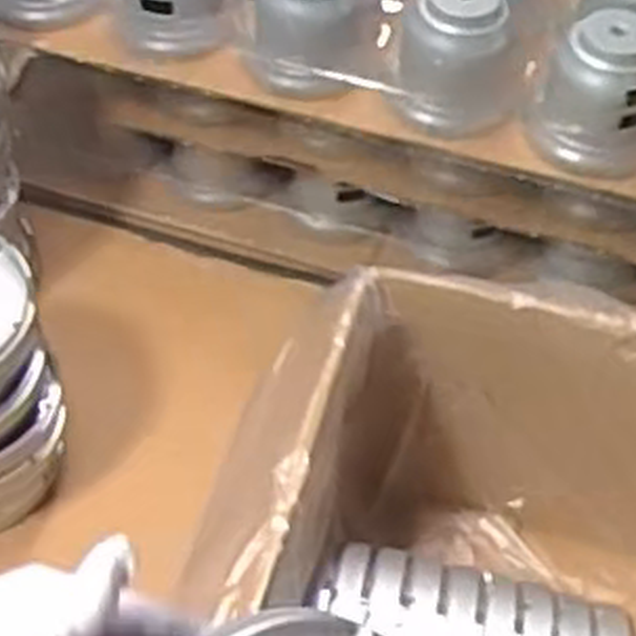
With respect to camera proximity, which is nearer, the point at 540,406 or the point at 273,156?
the point at 540,406

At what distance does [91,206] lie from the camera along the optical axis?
39.44 inches

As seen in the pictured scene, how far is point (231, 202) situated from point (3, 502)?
328 mm

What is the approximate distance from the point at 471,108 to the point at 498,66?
0.033 meters

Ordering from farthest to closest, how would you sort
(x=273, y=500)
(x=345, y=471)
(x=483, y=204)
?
(x=483, y=204) → (x=345, y=471) → (x=273, y=500)

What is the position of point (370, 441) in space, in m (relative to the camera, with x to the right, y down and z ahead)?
(0.034, 0.080, 0.788)

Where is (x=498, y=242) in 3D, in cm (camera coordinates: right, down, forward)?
(13.8, -5.8, 93.4)

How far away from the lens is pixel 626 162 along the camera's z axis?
2.633 ft

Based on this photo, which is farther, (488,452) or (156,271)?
(156,271)

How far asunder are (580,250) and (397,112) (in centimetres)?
18.9

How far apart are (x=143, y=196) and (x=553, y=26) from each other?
0.351 meters

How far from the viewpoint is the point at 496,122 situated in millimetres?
818

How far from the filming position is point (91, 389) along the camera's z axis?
0.921 metres

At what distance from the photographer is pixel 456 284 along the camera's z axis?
68.0 cm

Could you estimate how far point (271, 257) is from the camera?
976mm

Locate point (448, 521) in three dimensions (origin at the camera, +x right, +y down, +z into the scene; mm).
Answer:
(86, 135, 809)

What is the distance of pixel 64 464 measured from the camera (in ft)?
2.922

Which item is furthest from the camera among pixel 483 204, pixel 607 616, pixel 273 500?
pixel 483 204

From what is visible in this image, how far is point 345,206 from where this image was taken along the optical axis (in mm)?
962

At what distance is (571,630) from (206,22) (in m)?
0.465

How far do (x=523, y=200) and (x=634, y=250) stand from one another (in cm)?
8.8

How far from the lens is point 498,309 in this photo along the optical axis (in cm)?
68.1

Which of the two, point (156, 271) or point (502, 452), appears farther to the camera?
point (156, 271)
